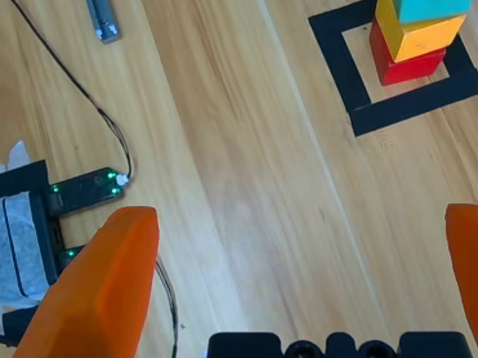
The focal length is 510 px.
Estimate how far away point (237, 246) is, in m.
0.368
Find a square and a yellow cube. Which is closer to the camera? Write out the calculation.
Square: at (370, 116), depth ≈ 37.7 cm
Yellow cube: at (410, 41), depth ≈ 31.4 cm
Depths: 31.4 < 37.7
Answer: yellow cube
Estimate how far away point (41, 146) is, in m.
0.386
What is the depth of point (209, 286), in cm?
36.4
